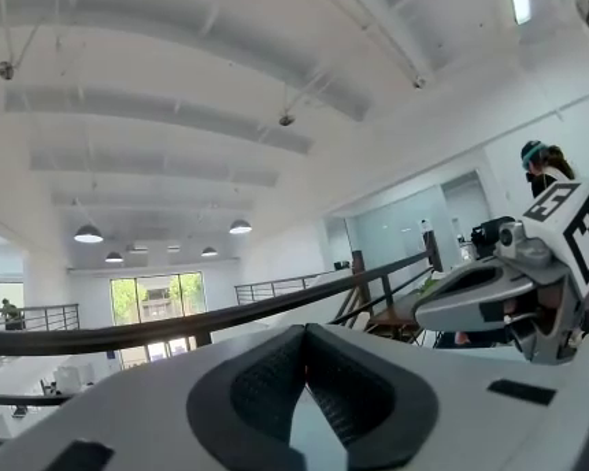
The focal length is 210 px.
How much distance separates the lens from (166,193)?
4456 mm

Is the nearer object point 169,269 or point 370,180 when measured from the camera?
point 370,180

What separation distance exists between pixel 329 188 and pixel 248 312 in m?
3.762

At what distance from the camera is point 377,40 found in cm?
173.5

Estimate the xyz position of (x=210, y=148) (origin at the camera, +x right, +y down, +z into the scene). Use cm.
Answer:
(-169.7, -172.5, 378.4)

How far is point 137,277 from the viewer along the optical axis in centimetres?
509.2

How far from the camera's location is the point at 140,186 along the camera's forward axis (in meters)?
3.907

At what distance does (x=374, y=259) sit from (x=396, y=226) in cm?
107.3

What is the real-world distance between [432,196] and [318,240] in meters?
2.923

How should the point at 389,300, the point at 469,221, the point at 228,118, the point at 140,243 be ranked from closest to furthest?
1. the point at 389,300
2. the point at 228,118
3. the point at 469,221
4. the point at 140,243

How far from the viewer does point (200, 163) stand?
4187 mm

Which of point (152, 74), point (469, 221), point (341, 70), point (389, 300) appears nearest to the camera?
point (389, 300)

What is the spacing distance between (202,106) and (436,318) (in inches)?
148.27

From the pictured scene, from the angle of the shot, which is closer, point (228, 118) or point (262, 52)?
point (262, 52)

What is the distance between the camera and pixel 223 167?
456.2cm

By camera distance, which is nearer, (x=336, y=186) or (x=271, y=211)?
(x=336, y=186)

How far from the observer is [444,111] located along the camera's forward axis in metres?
2.372

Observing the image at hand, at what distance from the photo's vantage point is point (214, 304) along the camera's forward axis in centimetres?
575.8

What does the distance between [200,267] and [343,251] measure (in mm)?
4191

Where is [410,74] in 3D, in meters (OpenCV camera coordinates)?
(1.674, -2.357, 2.265)

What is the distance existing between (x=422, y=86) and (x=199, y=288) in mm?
7218

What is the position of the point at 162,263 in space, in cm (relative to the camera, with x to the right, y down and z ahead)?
(-384.8, 83.9, 546.4)

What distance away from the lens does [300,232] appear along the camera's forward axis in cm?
511.8
